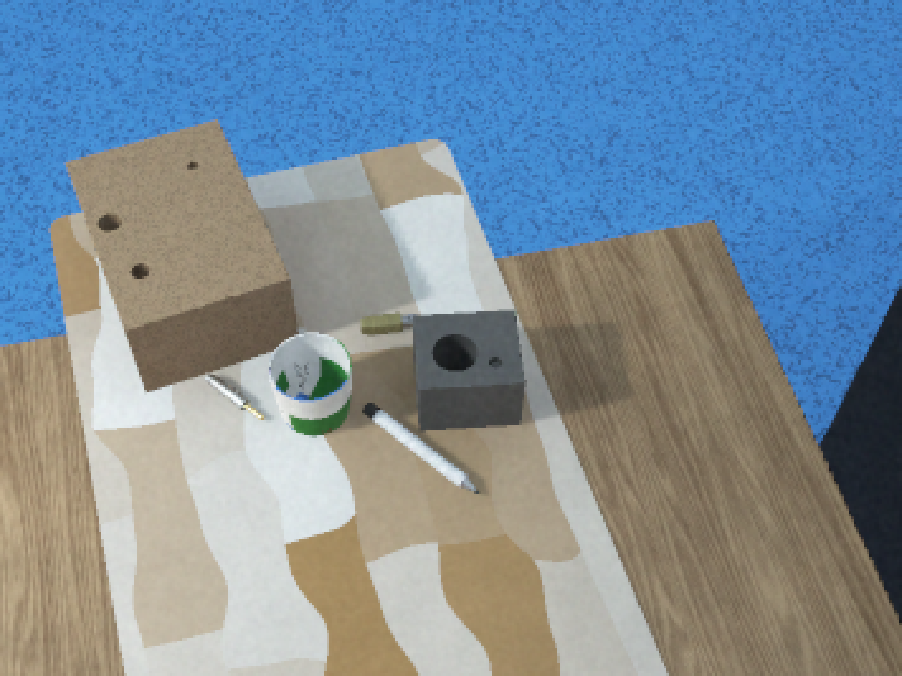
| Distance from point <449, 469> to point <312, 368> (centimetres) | 13.1 cm |
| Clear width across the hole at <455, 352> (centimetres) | 3.2 cm |
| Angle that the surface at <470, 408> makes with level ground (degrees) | 90° |
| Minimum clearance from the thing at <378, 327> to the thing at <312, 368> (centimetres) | 4.7 cm |
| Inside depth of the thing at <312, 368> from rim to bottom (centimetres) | 4.7 cm |
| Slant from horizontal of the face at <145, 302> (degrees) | 0° |
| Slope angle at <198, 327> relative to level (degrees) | 90° |
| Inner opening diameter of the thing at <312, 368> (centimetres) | 5.6 cm |
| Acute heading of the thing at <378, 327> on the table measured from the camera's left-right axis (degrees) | 8° |
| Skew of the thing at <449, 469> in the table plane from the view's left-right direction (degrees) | 41° |
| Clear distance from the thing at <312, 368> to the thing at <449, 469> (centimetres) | 1.0 cm |
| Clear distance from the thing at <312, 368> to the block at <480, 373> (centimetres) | 4.5 cm |
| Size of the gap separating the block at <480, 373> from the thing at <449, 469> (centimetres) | 0.7 cm |
